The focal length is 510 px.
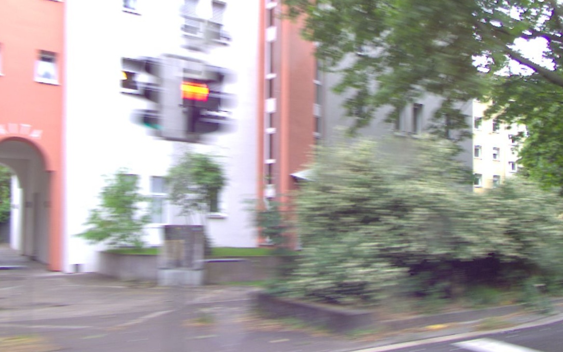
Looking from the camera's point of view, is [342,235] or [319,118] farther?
[319,118]

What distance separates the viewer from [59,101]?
54.5 ft

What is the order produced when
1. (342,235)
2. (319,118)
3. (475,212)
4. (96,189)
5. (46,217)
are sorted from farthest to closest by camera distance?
(319,118) → (46,217) → (96,189) → (475,212) → (342,235)

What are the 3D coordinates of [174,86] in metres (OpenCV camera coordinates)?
(-1.09, -0.87, 5.17)

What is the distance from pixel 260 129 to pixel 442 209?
13126 mm

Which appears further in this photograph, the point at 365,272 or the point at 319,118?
the point at 319,118

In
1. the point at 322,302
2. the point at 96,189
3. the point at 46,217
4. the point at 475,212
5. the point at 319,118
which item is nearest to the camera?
the point at 322,302

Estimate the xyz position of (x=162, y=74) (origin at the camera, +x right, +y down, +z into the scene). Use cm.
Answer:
(-125, -102, 533)

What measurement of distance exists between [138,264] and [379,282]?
8639 mm

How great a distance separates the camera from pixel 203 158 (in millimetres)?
13473

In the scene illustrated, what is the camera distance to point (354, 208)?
7624 mm

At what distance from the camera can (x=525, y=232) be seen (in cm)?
840

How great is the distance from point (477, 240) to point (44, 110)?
13964mm

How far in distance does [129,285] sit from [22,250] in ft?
41.3

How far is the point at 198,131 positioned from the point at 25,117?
13.0 m

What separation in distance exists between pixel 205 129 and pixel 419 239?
3.51m

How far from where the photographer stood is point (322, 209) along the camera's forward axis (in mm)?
7881

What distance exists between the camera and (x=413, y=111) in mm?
24618

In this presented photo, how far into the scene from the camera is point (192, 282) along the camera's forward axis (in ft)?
24.5

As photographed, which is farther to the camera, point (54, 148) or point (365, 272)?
point (54, 148)

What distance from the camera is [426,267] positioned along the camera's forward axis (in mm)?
7557

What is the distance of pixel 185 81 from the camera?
204 inches

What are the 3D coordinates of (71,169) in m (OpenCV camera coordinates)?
(-6.74, -0.20, 15.93)
